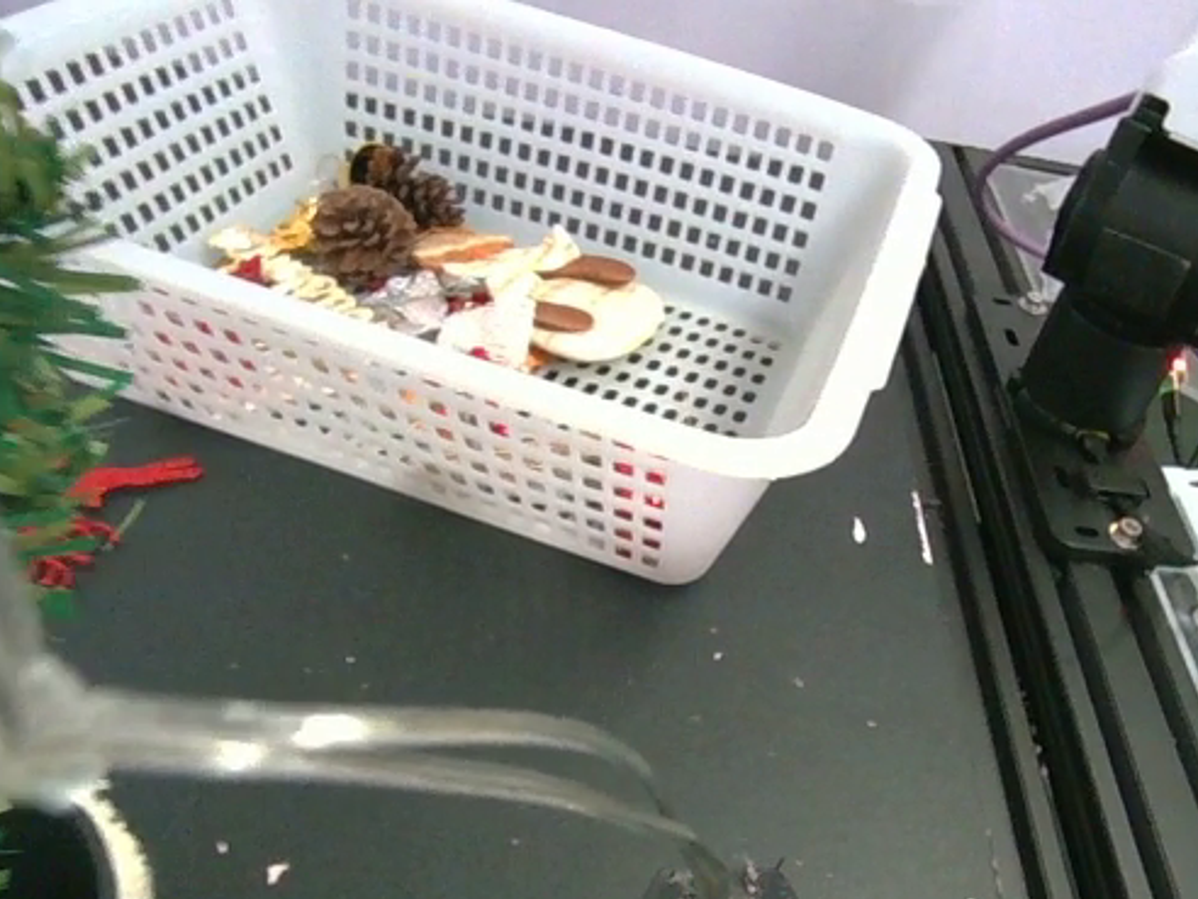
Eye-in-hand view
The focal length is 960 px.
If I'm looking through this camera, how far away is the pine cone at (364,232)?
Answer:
Approximately 43.0 cm
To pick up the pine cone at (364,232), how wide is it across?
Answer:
Approximately 4.4 cm
